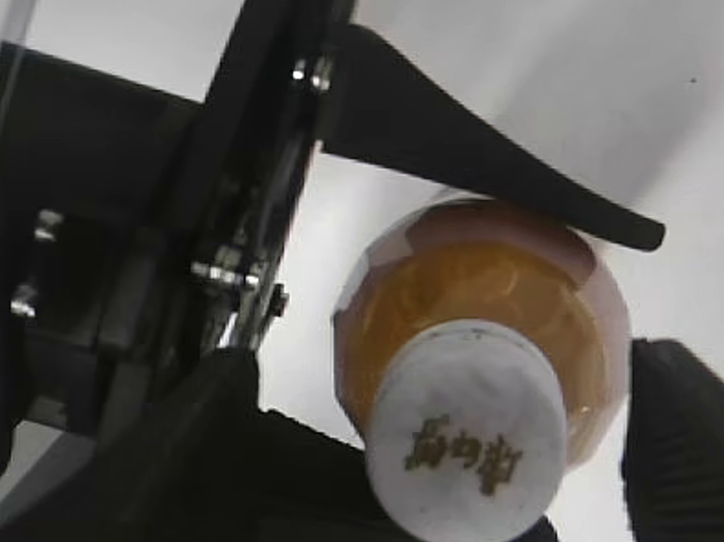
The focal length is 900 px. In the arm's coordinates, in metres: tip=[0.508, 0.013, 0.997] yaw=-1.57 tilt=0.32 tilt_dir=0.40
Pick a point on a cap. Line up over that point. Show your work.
Cap: at (470, 456)
Going straight down, the gripper lands at: (447, 404)
Gap right in the picture ≈ 0.003 m
Gap up in the picture ≈ -0.008 m
Picture right, in the arm's axes = (cos(yaw), sin(yaw)) = (cos(-1.57), sin(-1.57)) = (0.001, -1.000)
Picture up, in the arm's axes = (-sin(yaw), cos(yaw)) = (1.000, 0.001)
Move = gap right × picture right + gap up × picture up = 0.003 × (0.001, -1.000) + (-0.008) × (1.000, 0.001) = (-0.008, -0.003) m
New position = tip + move = (0.508, 0.013) + (-0.008, -0.003) = (0.500, 0.010) m
Length of the move = √((-0.008)² + (-0.003)²) = 0.009 m
Lined up already (within 0.02 m)? 0.009 < 0.02, so yes
